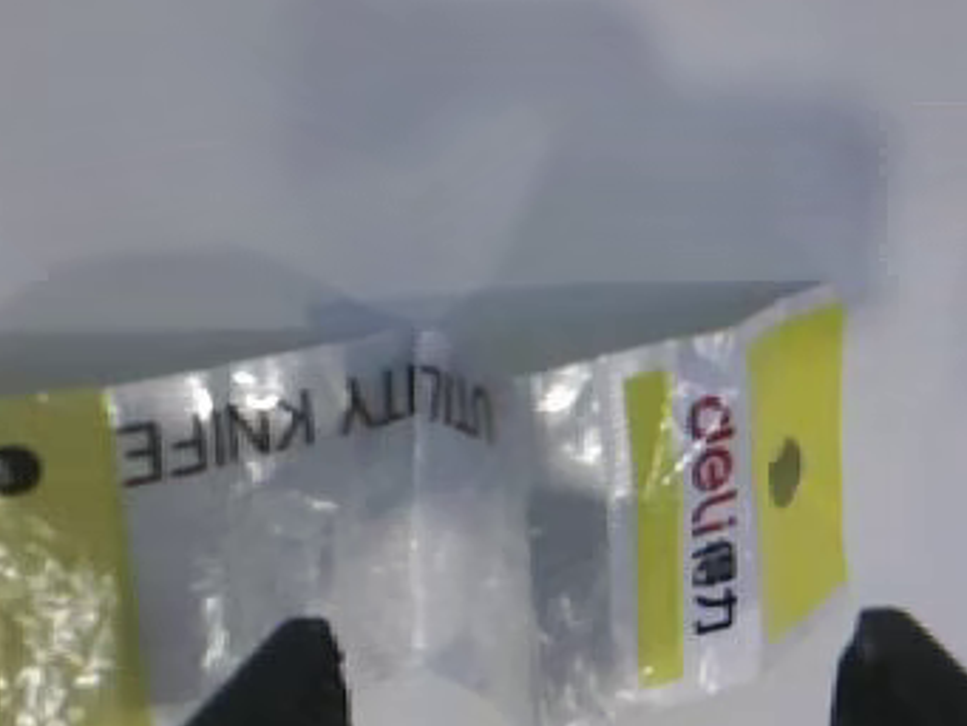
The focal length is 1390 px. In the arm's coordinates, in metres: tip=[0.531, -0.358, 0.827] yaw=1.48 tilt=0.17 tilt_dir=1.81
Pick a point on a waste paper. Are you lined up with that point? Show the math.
Waste paper: pixel (310, 545)
Going straight down, the gripper lands at: (556, 570)
Error right in the picture ≈ -0.024 m
Error up in the picture ≈ -0.001 m
Picture right, in the arm's axes = (cos(yaw), sin(yaw)) = (cos(1.48), sin(1.48)) = (0.091, 0.996)
Picture up, in the arm's axes = (-sin(yaw), cos(yaw)) = (-0.996, 0.091)
Move = error right × picture right + error up × picture up = -0.024 × (0.091, 0.996) + (-0.001) × (-0.996, 0.091) = (-0.001, -0.024) m
Goal = tip + move = (0.531, -0.358) + (-0.001, -0.024) = (0.530, -0.382) m
Distance to move = √((-0.001)² + (-0.024)²) = 0.024 m
Lined up (within 0.02 m)? 0.024 ≥ 0.02, so no
